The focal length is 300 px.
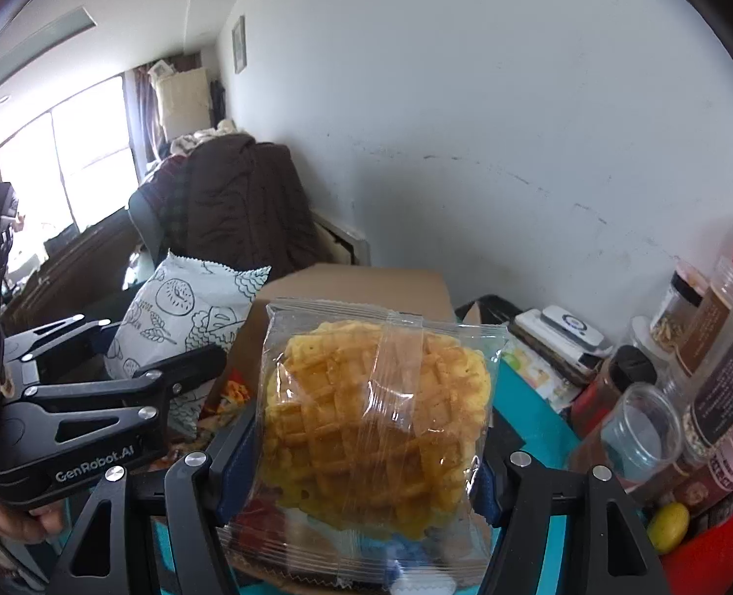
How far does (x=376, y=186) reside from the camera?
69.5cm

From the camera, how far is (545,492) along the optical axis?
0.177 ft

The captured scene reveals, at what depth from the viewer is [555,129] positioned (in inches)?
11.54

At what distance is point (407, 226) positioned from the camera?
652mm

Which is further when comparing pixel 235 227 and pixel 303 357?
pixel 235 227

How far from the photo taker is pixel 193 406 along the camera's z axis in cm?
13.3

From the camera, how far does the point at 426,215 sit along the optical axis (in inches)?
23.07

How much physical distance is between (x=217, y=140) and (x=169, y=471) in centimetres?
79.6

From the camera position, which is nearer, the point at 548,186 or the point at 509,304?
the point at 548,186

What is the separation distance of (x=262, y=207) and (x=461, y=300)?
52.2cm

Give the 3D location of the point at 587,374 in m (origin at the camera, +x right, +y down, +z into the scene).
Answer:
(0.271, 0.088, 0.288)

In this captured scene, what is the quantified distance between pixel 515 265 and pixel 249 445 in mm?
460

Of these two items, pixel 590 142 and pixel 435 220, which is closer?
pixel 590 142

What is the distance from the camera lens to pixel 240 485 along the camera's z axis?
71 mm

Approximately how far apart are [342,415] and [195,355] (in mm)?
83

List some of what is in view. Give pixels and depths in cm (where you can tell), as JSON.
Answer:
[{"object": "clear cup", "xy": [639, 433]}, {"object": "clear-wrapped yellow waffle", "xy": [375, 423]}, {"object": "teal table", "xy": [536, 423], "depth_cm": 26.9}, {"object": "red bottle", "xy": [708, 575]}, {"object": "lemon", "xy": [669, 521]}, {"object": "bread packet", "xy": [184, 321], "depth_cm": 12.6}]

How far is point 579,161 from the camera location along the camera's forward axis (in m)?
0.28

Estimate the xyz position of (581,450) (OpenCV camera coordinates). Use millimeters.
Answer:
(201, 137, 198)
